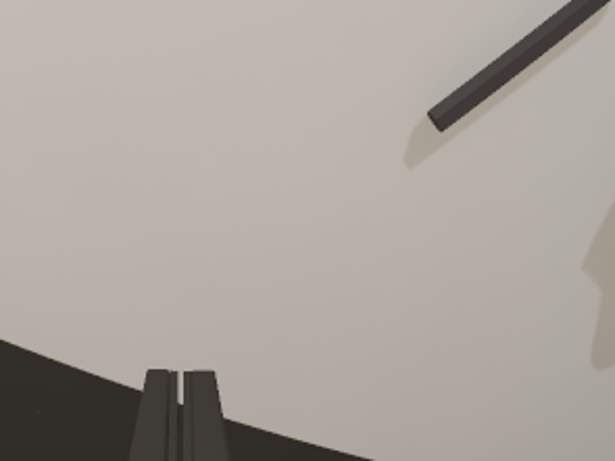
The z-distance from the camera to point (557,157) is 20 cm.
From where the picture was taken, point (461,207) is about 20 cm away.
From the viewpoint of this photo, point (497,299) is 22 cm away.
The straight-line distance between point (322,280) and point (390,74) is 7 cm.
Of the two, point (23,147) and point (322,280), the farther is point (322,280).
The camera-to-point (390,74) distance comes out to 18 cm.
